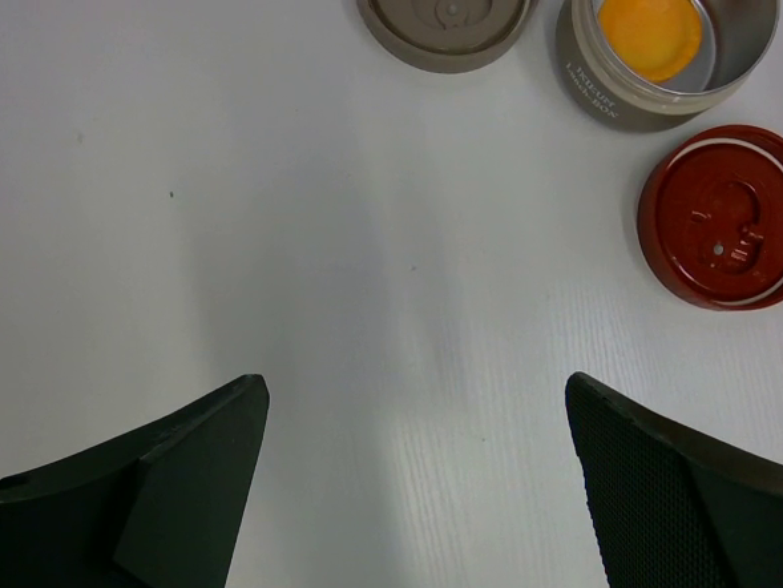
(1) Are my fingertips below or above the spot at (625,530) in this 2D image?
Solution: Above
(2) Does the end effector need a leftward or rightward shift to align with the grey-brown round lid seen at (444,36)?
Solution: Right
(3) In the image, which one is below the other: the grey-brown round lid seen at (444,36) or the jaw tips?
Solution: The jaw tips
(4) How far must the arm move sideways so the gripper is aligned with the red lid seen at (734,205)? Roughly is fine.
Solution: Right by 21 centimetres
